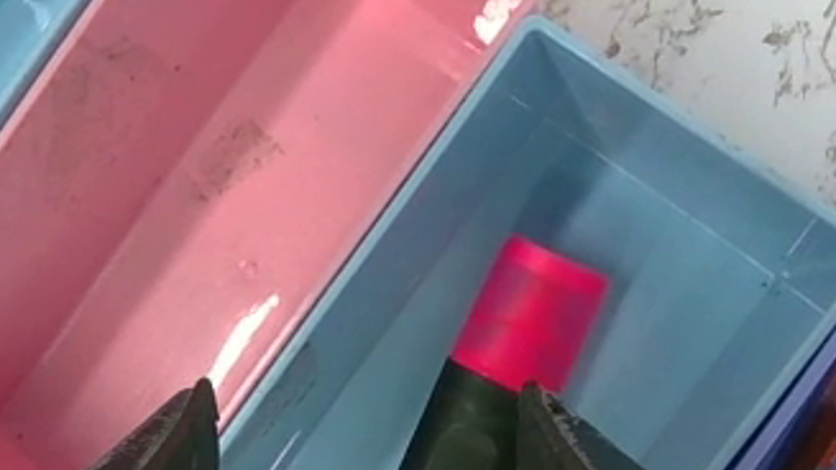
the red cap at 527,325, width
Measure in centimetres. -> 3 cm
